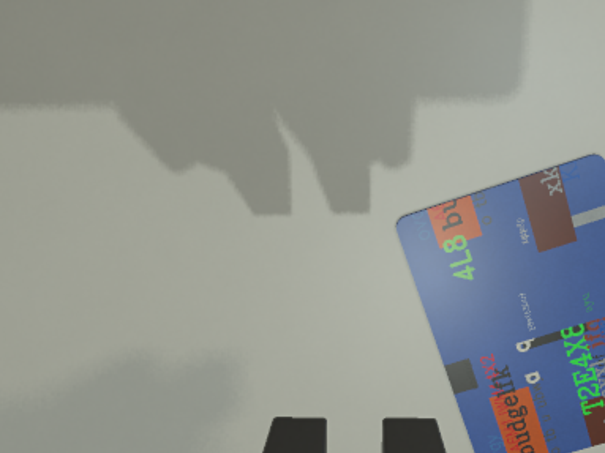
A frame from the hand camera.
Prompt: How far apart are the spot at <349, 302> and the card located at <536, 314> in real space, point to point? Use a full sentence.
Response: In the real scene, the spot at <349, 302> and the card located at <536, 314> are separated by 0.050 metres, point to point.

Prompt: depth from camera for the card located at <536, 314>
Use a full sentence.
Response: The range from the camera to the card located at <536, 314> is 0.181 metres.

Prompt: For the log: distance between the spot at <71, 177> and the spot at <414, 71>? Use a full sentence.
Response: The distance separating the spot at <71, 177> and the spot at <414, 71> is roughly 0.087 metres.

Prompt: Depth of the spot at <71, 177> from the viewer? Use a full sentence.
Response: The range from the camera to the spot at <71, 177> is 0.173 metres.

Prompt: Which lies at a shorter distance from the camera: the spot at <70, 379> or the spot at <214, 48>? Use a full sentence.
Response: From the camera's viewpoint, the closer of the spot at <70, 379> and the spot at <214, 48> is the spot at <214, 48>.

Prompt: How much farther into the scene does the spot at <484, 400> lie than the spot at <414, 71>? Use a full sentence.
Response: The distance from the camera to the spot at <484, 400> exceeds that to the spot at <414, 71> by 0.032 metres.

